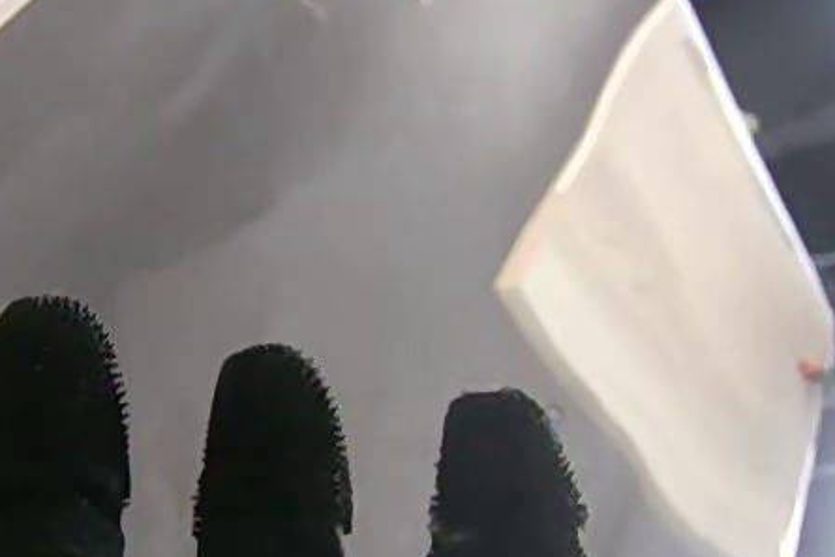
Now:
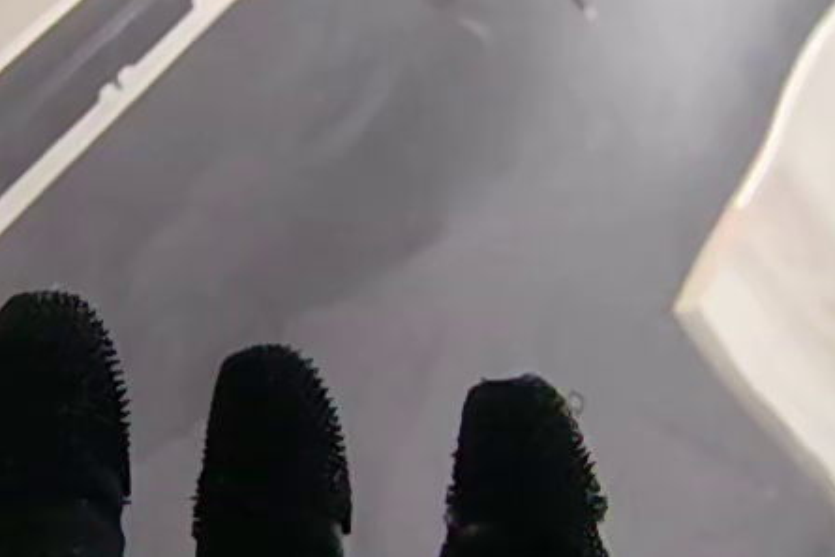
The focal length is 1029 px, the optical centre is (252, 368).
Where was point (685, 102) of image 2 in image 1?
[513, 89]
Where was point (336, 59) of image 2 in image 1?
[173, 30]
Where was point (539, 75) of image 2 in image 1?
[373, 57]
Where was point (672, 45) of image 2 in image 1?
[502, 35]
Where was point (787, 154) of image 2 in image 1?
[606, 143]
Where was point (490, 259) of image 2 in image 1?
[319, 232]
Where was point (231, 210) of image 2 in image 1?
[62, 175]
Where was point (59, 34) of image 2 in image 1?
out of view
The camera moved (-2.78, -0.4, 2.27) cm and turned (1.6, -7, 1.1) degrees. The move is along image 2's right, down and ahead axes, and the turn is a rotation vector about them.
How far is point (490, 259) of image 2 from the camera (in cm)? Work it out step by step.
Match in image 1: (319, 232)
Lens distortion: small
With the camera's turn undone = (319, 232) rotated by (-1.6, 7, -1.1) degrees = (444, 257)
Disparity in x = 444 - 490 = -46 px
Pixels from centre = 444 - 252 = 192 px
Depth = (focal length * move right - pixels from centre * move ahead) / disparity = (1029 * (-2.78) - 192 * 2.27) / (-46) = (-2860.62 - 435.84) / (-46) = -3296.46 / (-46) = 71.7 cm
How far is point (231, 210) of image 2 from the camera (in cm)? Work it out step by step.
Match in image 1: (62, 175)
Lens distortion: small
With the camera's turn undone = (62, 175) rotated by (-1.6, 7, -1.1) degrees = (187, 210)
Disparity in x = 187 - 231 = -44 px
Pixels from centre = 187 - 252 = -65 px
Depth = (focal length * move right - pixels from centre * move ahead) / disparity = (1029 * (-2.78) - (-65) * 2.27) / (-44) = (-2860.62 - (-147.55)) / (-44) = -2713.07 / (-44) = 61.7 cm
